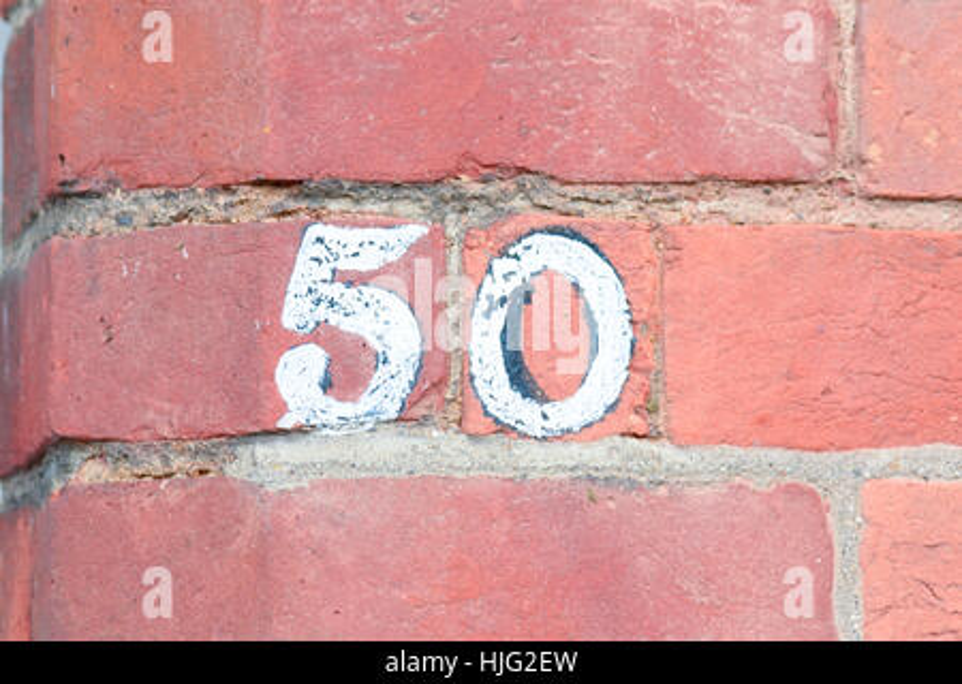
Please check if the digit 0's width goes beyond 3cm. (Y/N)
Y

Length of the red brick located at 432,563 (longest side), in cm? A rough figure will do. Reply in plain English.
That's around 22cm.

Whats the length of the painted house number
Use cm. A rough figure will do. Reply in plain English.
Best guess, 10cm.

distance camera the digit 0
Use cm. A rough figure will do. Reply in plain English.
Around 69cm.

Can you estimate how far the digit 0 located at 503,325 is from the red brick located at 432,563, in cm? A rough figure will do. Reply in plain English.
Around 7cm.

